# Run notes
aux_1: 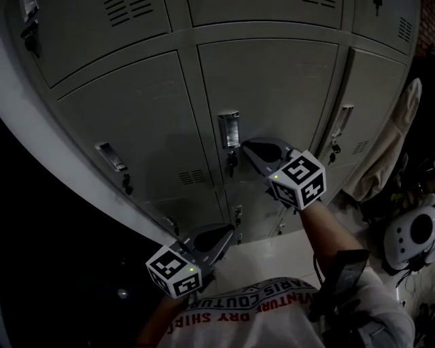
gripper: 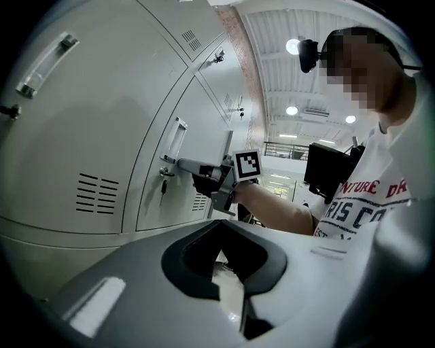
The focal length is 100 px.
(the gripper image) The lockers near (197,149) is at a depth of 30.4 centimeters.
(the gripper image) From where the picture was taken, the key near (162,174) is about 21.1 centimeters away.
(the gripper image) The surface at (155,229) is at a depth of 21.0 centimeters.
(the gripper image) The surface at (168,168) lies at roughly 22.4 centimeters from the camera.
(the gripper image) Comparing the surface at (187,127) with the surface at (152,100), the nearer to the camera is the surface at (152,100).
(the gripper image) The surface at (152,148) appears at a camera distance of 18.2 centimeters.
